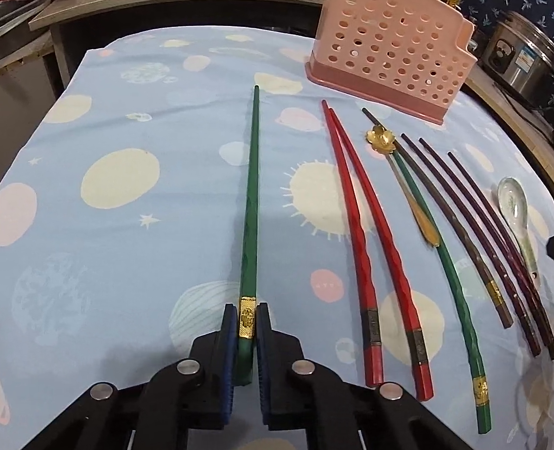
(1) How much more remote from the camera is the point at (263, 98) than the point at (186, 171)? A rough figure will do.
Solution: 0.07 m
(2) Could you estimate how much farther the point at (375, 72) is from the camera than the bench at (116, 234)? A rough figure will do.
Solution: 0.13 m
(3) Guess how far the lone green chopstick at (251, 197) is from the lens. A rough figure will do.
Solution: 0.17 m
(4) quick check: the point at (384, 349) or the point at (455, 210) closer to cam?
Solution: the point at (384, 349)
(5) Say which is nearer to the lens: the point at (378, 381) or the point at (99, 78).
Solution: the point at (378, 381)
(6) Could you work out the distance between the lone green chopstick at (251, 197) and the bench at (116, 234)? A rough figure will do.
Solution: 0.08 m
